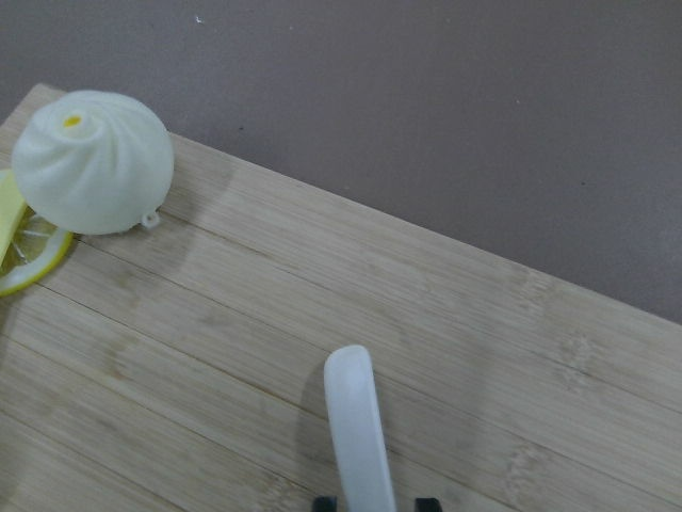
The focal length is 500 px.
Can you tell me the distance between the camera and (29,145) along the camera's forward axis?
0.179 metres

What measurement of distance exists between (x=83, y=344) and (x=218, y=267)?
5.7 cm

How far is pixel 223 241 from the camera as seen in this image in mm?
203

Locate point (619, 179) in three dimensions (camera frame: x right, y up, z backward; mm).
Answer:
(129, 37, -230)

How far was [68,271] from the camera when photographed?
0.197 metres

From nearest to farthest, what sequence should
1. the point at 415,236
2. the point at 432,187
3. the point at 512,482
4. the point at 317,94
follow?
the point at 512,482 < the point at 415,236 < the point at 432,187 < the point at 317,94

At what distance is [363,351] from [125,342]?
0.090m

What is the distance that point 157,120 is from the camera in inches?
7.92

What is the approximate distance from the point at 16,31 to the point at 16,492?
24.3cm

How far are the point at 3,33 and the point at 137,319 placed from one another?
203 millimetres

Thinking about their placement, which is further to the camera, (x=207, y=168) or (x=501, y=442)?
(x=207, y=168)

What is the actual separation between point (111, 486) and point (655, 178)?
10.18 inches

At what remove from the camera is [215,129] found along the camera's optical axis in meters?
0.244

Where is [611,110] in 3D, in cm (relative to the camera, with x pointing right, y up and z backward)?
(13.4, 7.4, -24.6)

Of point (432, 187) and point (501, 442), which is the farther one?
point (432, 187)

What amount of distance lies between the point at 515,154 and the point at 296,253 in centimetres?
11.7

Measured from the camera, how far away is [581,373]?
18.0 centimetres

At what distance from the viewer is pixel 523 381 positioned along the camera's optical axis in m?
0.179

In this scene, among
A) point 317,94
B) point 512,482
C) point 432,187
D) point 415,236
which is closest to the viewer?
point 512,482

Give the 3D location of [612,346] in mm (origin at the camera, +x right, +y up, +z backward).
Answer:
(101, -32, -184)

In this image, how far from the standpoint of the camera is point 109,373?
18.1 centimetres

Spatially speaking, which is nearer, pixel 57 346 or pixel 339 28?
pixel 57 346

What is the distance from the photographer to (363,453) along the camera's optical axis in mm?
158
